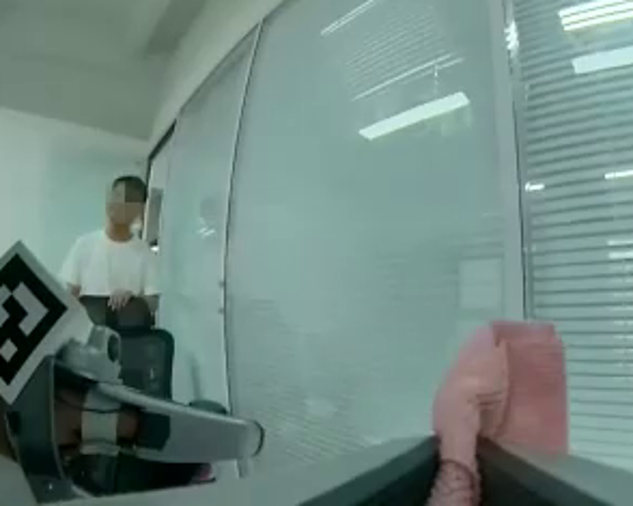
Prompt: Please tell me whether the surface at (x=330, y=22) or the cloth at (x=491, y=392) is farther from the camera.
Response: The surface at (x=330, y=22) is farther.

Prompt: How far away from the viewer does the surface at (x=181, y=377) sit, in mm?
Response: That's 1676 mm.

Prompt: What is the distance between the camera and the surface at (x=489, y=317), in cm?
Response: Somewhere near 49.2 cm.

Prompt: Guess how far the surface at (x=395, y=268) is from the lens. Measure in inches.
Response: 26.5 in or so.

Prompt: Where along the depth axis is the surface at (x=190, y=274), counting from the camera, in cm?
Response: It's 164.6 cm away.

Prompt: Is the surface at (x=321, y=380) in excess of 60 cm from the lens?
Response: yes

